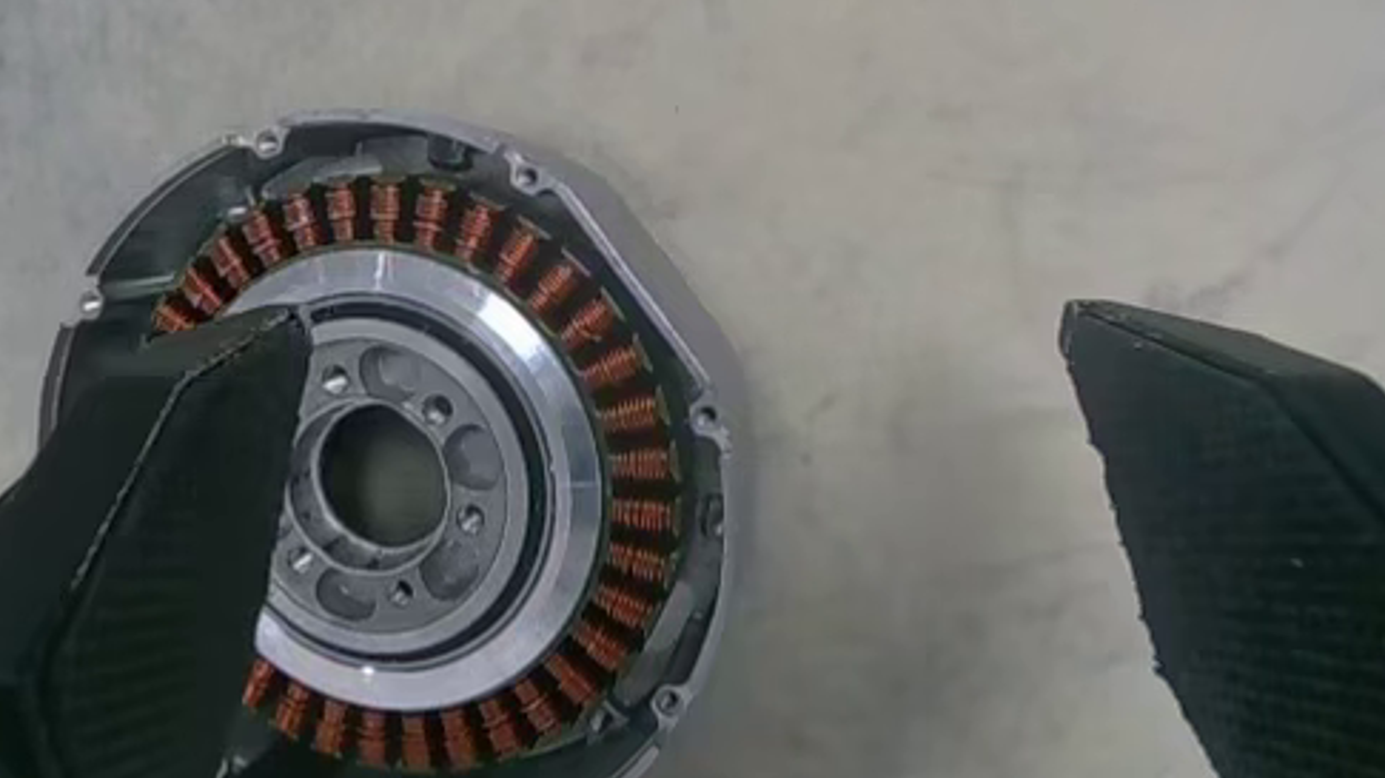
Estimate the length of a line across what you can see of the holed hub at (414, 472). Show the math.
Physical span: about 4.2 cm
Endpoints: (378, 664), (439, 342)
Span in the image = sqrt((439 - 378)^2 + (664 - 342)^2) = 328 px
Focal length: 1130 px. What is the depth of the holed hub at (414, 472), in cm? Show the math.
Depth = focal length * physical span / span in the image = 1130 * 4.2 / 328 = 14.5 cm
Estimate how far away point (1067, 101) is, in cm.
12.6
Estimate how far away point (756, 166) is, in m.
0.14
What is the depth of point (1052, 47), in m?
0.13
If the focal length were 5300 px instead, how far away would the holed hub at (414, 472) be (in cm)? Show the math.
Depth = focal length * physical span / span in the image = 5300 * 4.2 / 328 = 67.9 cm
